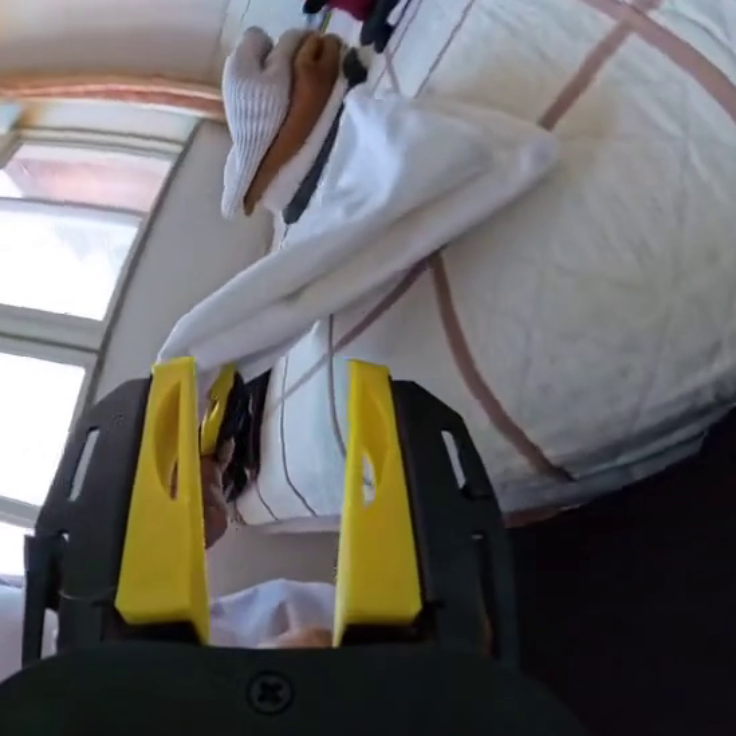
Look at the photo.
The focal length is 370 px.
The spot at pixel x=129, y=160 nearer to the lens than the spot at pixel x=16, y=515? Nope.
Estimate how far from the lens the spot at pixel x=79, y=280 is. 4ft.
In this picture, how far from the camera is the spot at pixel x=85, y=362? 4ft.
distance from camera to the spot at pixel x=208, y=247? 5ft.
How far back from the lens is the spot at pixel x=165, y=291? 4ft.
